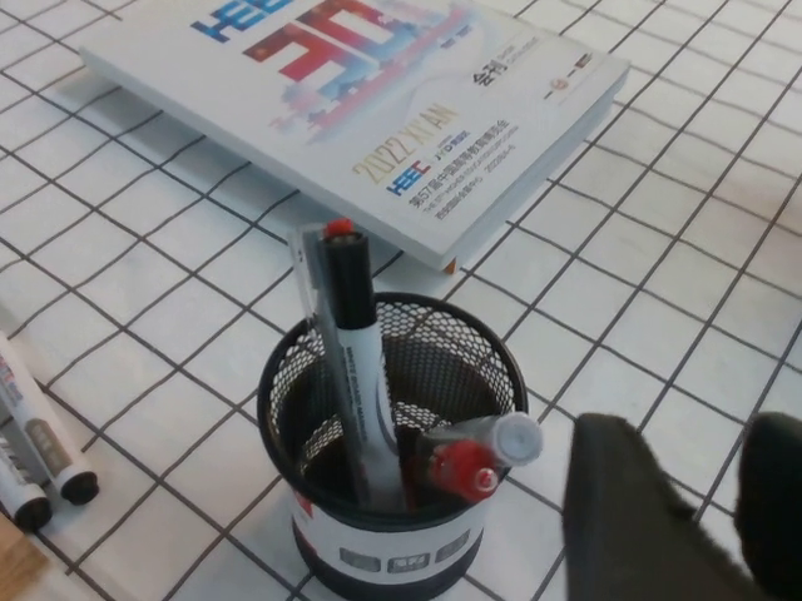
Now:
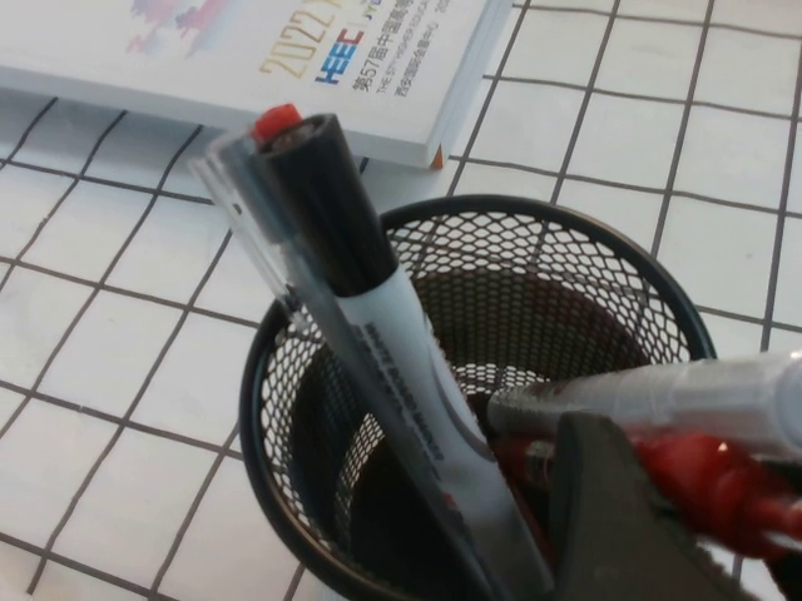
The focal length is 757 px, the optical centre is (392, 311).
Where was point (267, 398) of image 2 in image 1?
[280, 370]
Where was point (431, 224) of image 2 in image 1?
[409, 307]
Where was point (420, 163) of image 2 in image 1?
[436, 266]
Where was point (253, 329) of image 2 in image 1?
[281, 335]
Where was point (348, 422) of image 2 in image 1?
[322, 411]
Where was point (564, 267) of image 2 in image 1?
[476, 358]
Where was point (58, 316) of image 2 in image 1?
[159, 284]
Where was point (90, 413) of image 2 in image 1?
[158, 354]
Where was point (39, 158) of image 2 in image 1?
[182, 173]
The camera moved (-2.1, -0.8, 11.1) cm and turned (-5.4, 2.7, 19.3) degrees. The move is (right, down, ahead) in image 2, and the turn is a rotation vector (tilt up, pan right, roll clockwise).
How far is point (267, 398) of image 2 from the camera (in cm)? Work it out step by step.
In image 1: (280, 370)
Lens distortion: small
Without the rotation = (280, 370) rotated by (5.4, -2.7, -19.3) degrees = (259, 340)
Parallax in y = 340 - 398 = -58 px
Pixels from centre = 340 - 311 = 29 px
Depth = (focal length * move down - pixels from centre * move ahead) / parallax = (757 * (-0.8) - 29 * 11.1) / (-58) = (-605.6 - 321.9) / (-58) = -927.5 / (-58) = 16.0 cm
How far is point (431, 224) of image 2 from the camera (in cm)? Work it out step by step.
In image 1: (409, 307)
Lens distortion: small
Without the rotation = (409, 307) rotated by (5.4, -2.7, -19.3) degrees = (360, 237)
Parallax in x = 360 - 431 = -71 px
Pixels from centre = 360 - 392 = -32 px
Depth = (focal length * move right - pixels from centre * move ahead) / parallax = (757 * (-2.1) - (-32) * 11.1) / (-71) = (-1589.7 - (-355.2)) / (-71) = -1234.5 / (-71) = 17.4 cm
